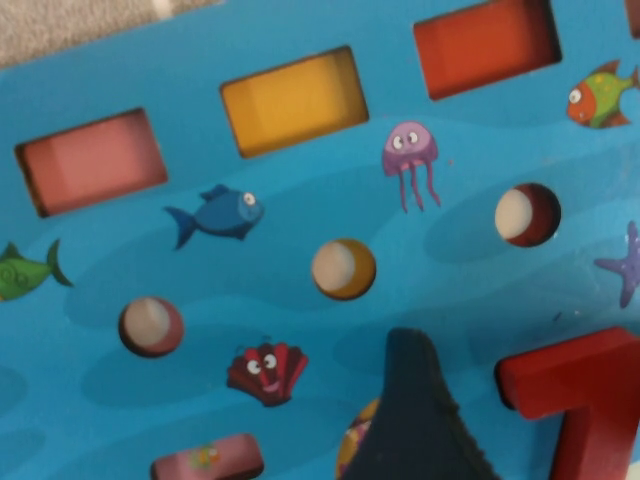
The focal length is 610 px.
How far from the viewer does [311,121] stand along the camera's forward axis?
0.11 meters

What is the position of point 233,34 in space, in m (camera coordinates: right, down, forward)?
(-0.015, -0.037, 0.106)

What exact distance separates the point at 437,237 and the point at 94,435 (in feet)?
0.25

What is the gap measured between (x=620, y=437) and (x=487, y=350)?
2.8 cm

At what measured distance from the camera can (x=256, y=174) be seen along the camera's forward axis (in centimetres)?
11.0

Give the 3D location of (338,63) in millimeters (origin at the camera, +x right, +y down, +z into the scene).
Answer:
(3, -33, 109)

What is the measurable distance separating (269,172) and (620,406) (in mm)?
77

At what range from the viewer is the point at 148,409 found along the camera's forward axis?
0.12 metres

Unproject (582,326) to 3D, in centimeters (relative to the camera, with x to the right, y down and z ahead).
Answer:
(4.9, 1.5, 11.6)

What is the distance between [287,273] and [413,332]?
0.085ft

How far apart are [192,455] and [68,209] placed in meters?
0.05

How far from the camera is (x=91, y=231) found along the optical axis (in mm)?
112

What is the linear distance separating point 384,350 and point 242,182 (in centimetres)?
4.2

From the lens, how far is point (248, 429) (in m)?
0.12

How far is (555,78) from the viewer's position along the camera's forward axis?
109 mm

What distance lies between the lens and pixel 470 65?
11.0 centimetres

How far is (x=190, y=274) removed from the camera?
4.45 inches

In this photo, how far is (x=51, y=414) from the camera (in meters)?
0.12
